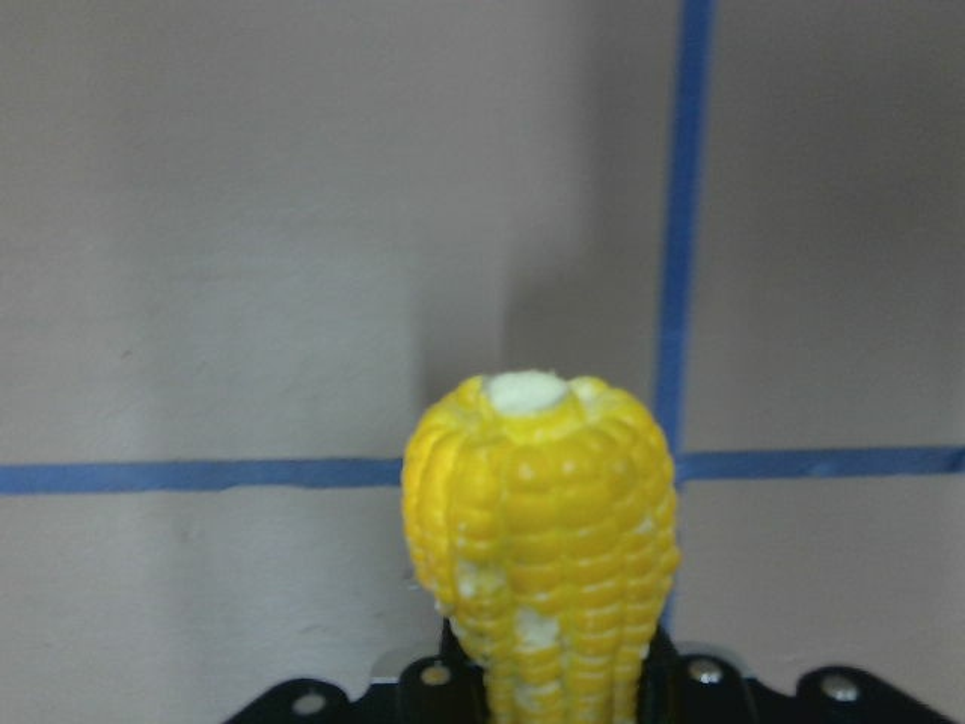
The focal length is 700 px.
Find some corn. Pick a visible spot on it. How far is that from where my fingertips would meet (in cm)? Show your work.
Where the fingertips would meet: at (540, 615), depth ≈ 16.0 cm
Corn: at (540, 501), depth ≈ 11.0 cm
Ahead = object depth − fingertip depth = 11.0 − 16.0 = -5.0 cm
Right of the fingertips ≈ -0.4 cm
Down from the fingertips ≈ -3.6 cm
Distance = √(ahead² + right² + down²) = √((-5.0)² + (-0.4)² + (-3.6)²) = 6.2 cm
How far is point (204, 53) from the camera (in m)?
0.207
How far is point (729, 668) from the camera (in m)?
0.113
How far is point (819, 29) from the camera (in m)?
0.214
